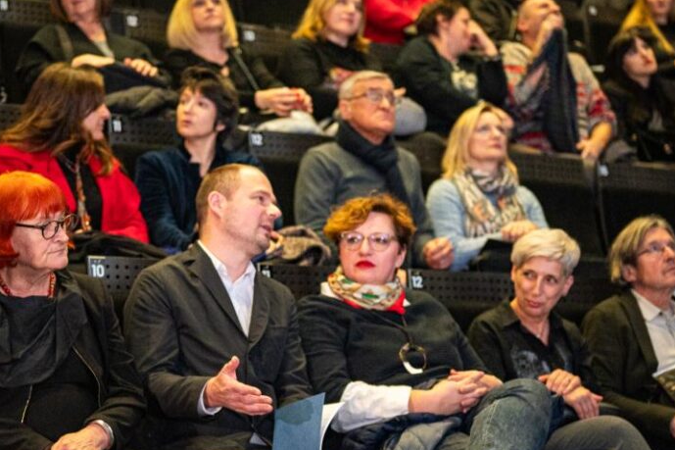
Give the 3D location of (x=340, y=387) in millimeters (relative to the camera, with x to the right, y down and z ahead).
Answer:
(8, 429, 3527)

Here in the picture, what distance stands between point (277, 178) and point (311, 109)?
710 mm

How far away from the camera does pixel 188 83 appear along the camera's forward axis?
14.5 feet

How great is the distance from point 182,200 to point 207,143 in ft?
0.69

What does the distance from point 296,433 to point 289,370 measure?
1.17 feet

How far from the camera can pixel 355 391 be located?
3491mm

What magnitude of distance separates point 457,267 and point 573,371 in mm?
717

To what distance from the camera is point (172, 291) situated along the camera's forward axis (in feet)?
11.1

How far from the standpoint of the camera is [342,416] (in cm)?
347

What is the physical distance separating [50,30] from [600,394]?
2366mm

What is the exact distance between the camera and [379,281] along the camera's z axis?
3.72m

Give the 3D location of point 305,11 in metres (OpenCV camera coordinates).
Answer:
(-0.15, -0.99, 6.27)

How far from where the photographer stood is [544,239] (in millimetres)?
3961

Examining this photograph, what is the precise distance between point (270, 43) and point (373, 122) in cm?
132

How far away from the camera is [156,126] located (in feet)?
15.1

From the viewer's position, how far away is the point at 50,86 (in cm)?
407

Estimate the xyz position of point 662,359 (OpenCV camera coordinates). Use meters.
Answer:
(1.00, 0.41, 4.16)

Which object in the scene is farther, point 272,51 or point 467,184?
point 272,51

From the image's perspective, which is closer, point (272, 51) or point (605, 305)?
point (605, 305)

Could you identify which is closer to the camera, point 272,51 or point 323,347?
point 323,347

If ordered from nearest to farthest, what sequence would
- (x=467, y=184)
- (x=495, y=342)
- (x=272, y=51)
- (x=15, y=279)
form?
(x=15, y=279) → (x=495, y=342) → (x=467, y=184) → (x=272, y=51)

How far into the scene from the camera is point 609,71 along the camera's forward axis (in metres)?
6.34

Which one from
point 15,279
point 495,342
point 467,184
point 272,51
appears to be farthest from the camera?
point 272,51
